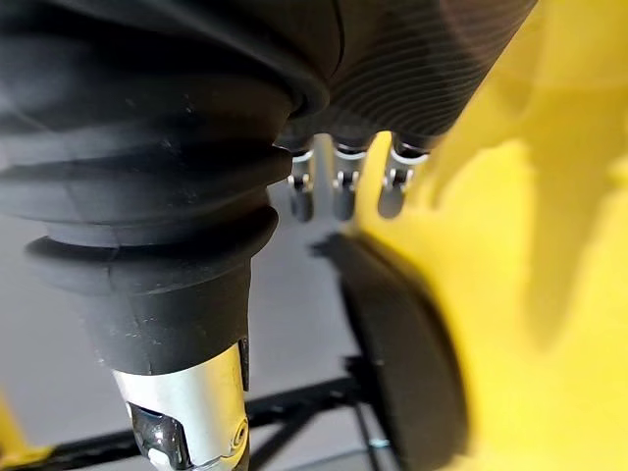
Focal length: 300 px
**Question:** Along the optical axis, what's the offset from the surface at <528, 64> to the surface at <546, 426>? Use cm.
**Answer:** 2.5 centimetres

**Question:** Is the surface at <151, 231> nearer the camera than the surface at <550, 267>, or is it the reverse?
**Answer:** the surface at <151, 231>

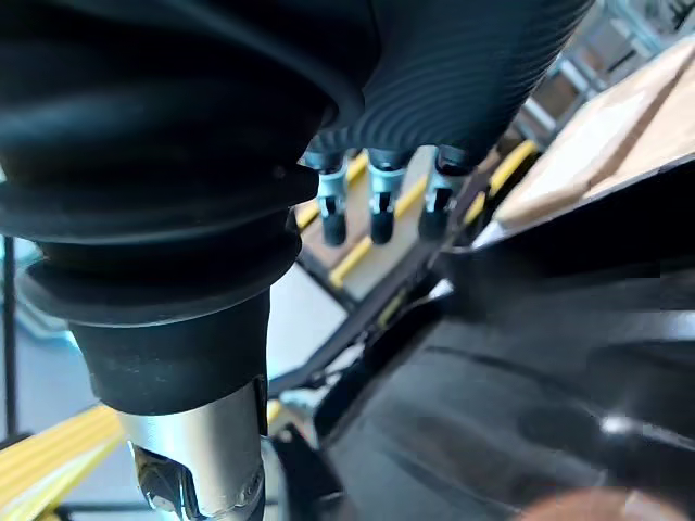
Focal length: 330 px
**Question:** Along the optical axis, what's the offset from the surface at <258, 281> to the glossy black housing at <521, 380>? Use cm.
**Answer:** 12.4 centimetres

**Question:** Is the surface at <651, 371> nearer the camera than the surface at <142, 453>, or is it the reverse?
**Answer:** the surface at <142, 453>

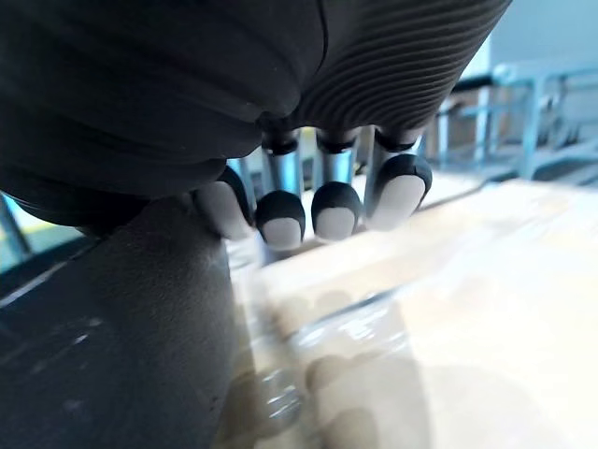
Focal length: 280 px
**Question:** Is the surface at <411, 104> nearer the camera than the surface at <418, 157>, or is it the reverse?
**Answer:** the surface at <411, 104>

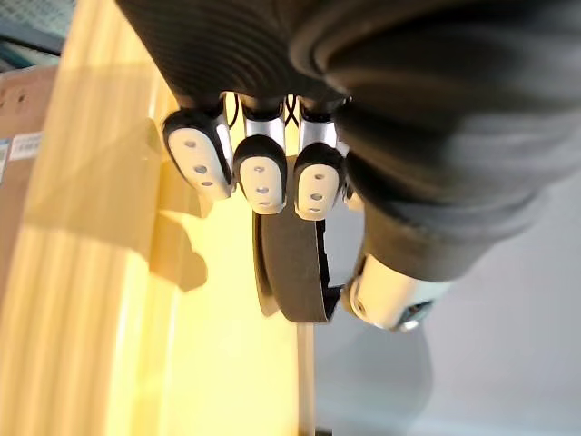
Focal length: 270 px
**Question:** Is the surface at <219, 171> nearer the camera than the dark housing at <290, 263>, or is it the reverse?
**Answer:** the surface at <219, 171>

